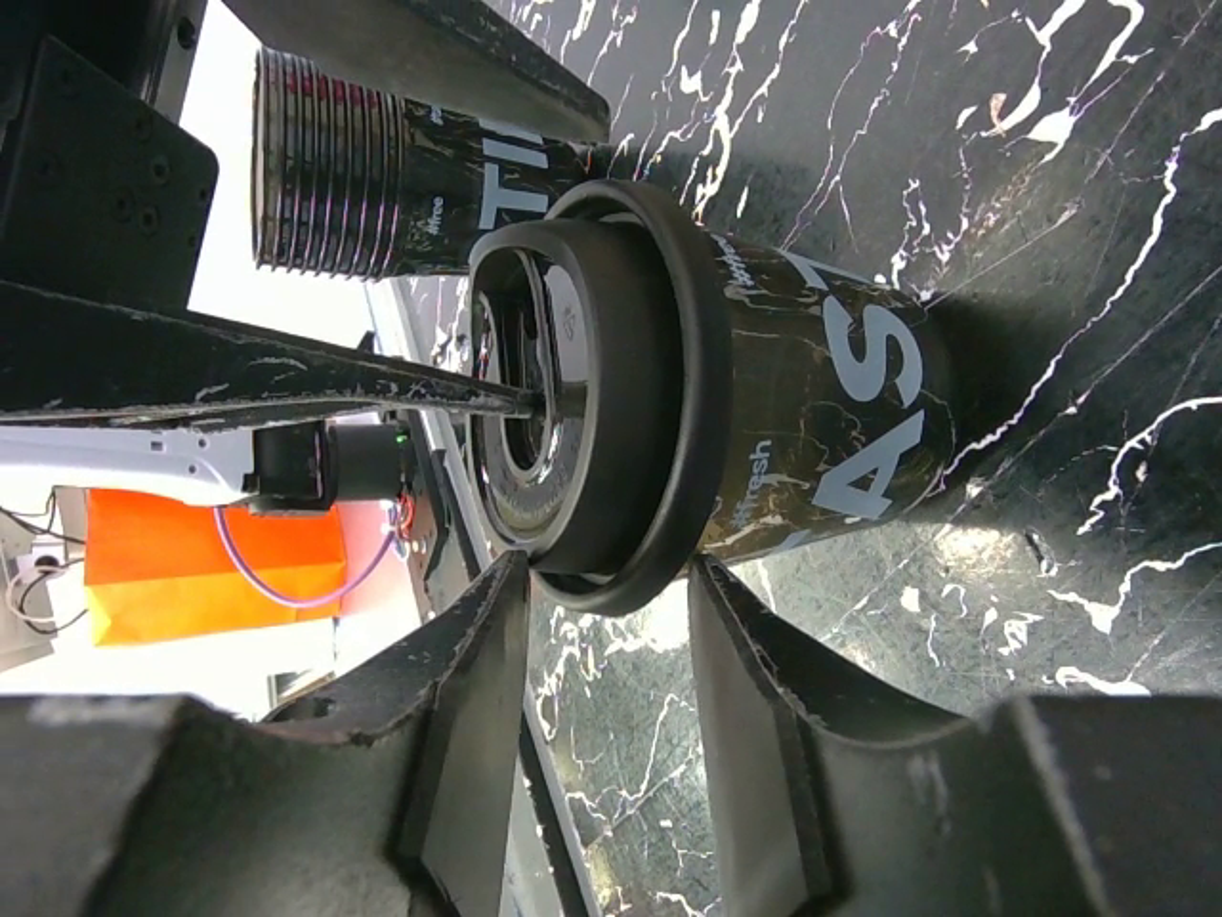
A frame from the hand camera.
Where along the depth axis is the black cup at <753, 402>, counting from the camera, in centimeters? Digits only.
13.3
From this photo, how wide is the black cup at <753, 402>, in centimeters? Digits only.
10.7
